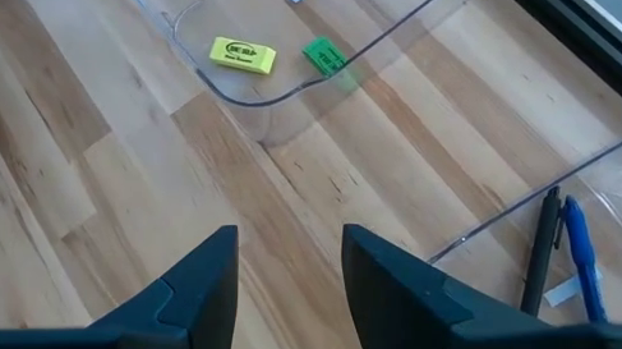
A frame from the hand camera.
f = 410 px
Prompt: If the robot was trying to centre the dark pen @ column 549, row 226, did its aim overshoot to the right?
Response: no

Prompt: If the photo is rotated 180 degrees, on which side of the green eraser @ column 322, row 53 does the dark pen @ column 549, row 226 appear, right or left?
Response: left

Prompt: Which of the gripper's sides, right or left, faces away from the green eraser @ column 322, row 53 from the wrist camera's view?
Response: left

